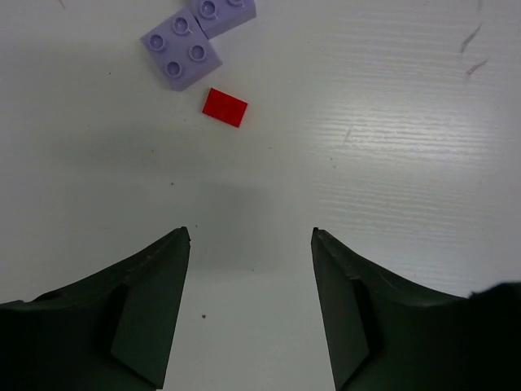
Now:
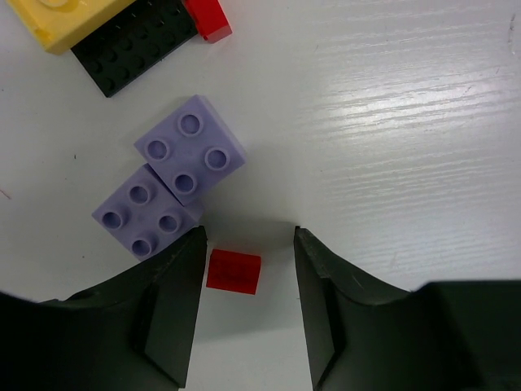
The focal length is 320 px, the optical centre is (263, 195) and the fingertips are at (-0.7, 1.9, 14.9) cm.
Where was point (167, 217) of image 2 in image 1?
[197, 46]
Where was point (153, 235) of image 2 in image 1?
[183, 61]
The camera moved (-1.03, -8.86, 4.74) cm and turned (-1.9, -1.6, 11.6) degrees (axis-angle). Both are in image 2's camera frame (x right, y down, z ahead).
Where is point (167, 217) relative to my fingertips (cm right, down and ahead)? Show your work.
Match in image 1: (197, 46)
Lens distortion: small
Corrected for the turn = (197, 46) rotated by (1.9, 1.6, -11.6) degrees = (175, 50)
Parallax in y = 50 - 217 = -167 px
Pixels from centre = 50 - 195 = -145 px
Depth = (focal length · move down - pixels from centre · move ahead) / parallax = (320 · (-8.86) - (-145) · 4.74) / (-167) = (-2835.2 - (-687.3)) / (-167) = -2147.9 / (-167) = 12.9 cm
Right of the camera = (x - centre x) · depth / focal length = (167 - 263) · 12.9 / 320 = -3.9 cm
Down from the camera = (y - centre y) · depth / focal length = (217 - 195) · 12.9 / 320 = 0.9 cm
Offset = (right, down, depth) - fingertips = (-3.9, 0.9, 12.9) - (-0.7, 1.9, 14.9) = (-3.2, -1.0, -2.0) cm
Between the fingers? no
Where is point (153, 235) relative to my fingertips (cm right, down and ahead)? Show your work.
Match in image 1: (183, 61)
Lens distortion: small
Corrected for the turn = (183, 61) rotated by (1.9, 1.6, -11.6) degrees = (165, 68)
Parallax in y = 68 - 235 = -167 px
Pixels from centre = 68 - 195 = -127 px
Depth = (focal length · move down - pixels from centre · move ahead) / parallax = (320 · (-8.86) - (-127) · 4.74) / (-167) = (-2835.2 - (-601.98)) / (-167) = -2233.22 / (-167) = 13.4 cm
Right of the camera = (x - centre x) · depth / focal length = (153 - 263) · 13.4 / 320 = -4.6 cm
Down from the camera = (y - centre y) · depth / focal length = (235 - 195) · 13.4 / 320 = 1.7 cm
Offset = (right, down, depth) - fingertips = (-4.6, 1.7, 13.4) - (-0.7, 1.9, 14.9) = (-3.9, -0.2, -1.5) cm
Between the fingers? maybe
